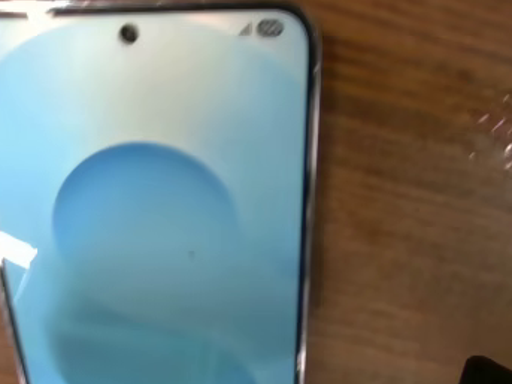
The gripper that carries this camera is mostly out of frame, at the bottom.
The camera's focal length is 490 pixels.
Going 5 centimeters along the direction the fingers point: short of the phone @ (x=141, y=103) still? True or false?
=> false
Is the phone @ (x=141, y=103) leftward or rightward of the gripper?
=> left
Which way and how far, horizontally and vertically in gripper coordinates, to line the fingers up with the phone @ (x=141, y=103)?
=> left 1.6 centimeters / up 5.0 centimeters
